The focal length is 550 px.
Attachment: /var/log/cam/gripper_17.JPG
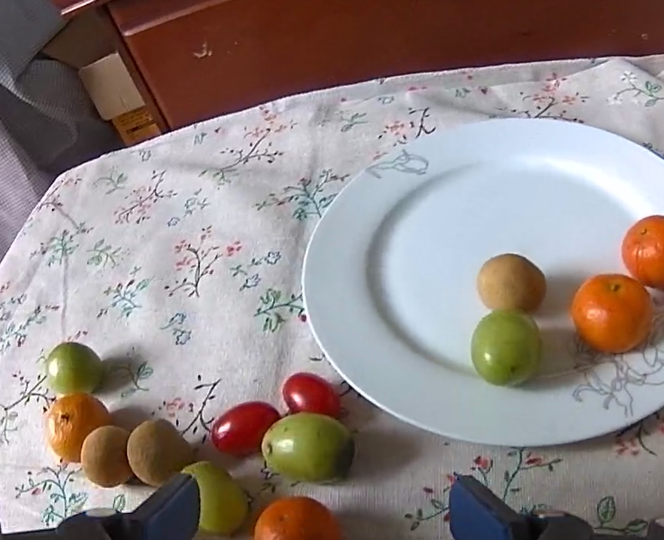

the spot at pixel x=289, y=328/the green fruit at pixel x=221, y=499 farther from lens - the spot at pixel x=289, y=328
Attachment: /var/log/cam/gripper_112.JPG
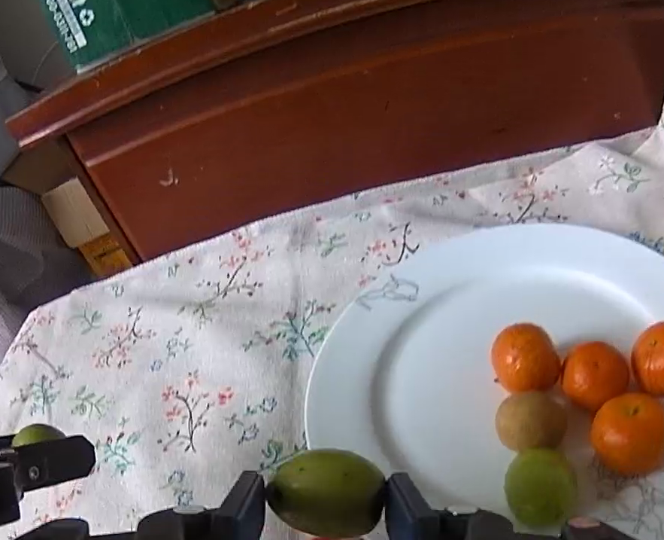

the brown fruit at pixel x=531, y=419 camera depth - 20.2 cm
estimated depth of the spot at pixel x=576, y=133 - 35.4 cm
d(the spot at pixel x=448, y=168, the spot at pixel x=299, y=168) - 10.3 cm
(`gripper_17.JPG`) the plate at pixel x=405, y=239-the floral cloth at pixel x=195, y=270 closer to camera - the plate
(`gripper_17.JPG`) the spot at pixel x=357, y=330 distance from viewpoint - 24.2 cm
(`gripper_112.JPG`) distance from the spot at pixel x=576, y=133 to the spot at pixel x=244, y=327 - 25.8 cm
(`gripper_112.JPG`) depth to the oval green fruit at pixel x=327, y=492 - 13.1 cm
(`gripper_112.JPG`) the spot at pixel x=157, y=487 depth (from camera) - 26.6 cm
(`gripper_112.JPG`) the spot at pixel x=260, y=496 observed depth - 12.3 cm
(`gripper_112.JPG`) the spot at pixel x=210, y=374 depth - 32.1 cm
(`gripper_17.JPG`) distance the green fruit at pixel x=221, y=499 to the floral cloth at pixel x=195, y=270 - 16.2 cm
